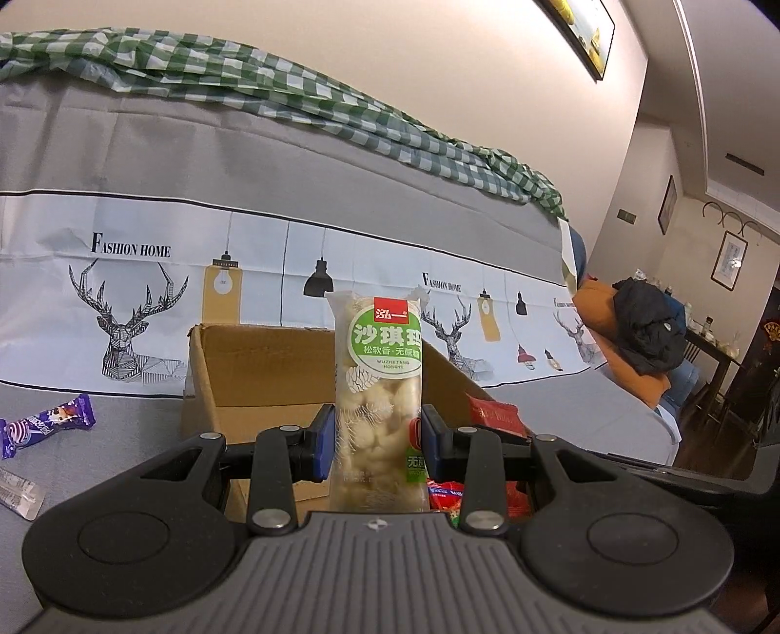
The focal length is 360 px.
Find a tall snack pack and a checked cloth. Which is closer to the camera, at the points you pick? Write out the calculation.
Tall snack pack: pixel (378, 390), depth ≈ 15.0 cm
Checked cloth: pixel (293, 83), depth ≈ 51.5 cm
Compare the depths: 15.0 < 51.5
Answer: tall snack pack
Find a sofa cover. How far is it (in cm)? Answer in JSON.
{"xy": [244, 171], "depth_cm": 49.7}
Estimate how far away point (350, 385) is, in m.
0.15
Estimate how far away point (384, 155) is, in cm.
65.5
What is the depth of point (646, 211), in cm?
251.3
